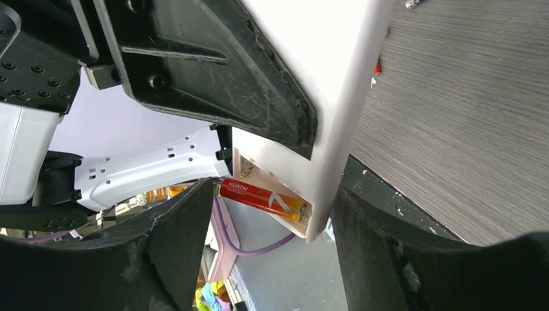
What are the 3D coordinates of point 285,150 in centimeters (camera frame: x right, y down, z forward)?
(0.4, -0.2, 10.9)

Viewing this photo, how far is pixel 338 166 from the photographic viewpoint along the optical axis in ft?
0.330

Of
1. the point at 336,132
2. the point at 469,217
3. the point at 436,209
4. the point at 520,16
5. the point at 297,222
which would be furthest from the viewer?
the point at 436,209

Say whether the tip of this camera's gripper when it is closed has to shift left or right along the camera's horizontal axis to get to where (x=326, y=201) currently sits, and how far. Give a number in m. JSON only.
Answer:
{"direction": "right", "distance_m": 0.023}

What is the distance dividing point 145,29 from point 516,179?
28.3cm

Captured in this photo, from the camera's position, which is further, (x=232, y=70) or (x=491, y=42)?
(x=491, y=42)

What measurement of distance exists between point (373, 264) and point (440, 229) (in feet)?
0.801

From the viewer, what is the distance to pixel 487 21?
242 mm

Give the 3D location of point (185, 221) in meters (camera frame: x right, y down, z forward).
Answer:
(-0.034, 0.025, 0.105)

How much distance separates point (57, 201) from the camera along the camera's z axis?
1.111 feet

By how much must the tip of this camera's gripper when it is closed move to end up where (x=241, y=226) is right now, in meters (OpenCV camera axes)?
(-0.084, 0.161, 0.562)

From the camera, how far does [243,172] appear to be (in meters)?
0.145

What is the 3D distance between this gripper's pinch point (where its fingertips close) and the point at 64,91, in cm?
18.0

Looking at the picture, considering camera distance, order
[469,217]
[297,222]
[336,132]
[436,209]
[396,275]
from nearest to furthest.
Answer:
[396,275]
[336,132]
[297,222]
[469,217]
[436,209]

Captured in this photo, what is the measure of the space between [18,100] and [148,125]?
459 mm

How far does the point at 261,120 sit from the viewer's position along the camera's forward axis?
0.309 feet

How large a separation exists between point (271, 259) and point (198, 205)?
499mm

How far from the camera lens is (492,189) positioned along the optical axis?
241 mm

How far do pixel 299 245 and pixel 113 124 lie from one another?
47.2cm

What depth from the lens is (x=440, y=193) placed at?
0.281 metres

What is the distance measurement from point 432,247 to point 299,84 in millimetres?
57

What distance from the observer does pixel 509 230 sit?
232 millimetres

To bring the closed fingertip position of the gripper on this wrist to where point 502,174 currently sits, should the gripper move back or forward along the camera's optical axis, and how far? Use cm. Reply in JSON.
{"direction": "forward", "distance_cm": 8.5}

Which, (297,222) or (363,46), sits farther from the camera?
(297,222)

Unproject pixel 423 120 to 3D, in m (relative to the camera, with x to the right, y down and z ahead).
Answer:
(0.156, -0.038, 0.295)

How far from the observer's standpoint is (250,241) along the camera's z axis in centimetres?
66.8

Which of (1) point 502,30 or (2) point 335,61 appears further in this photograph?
(1) point 502,30
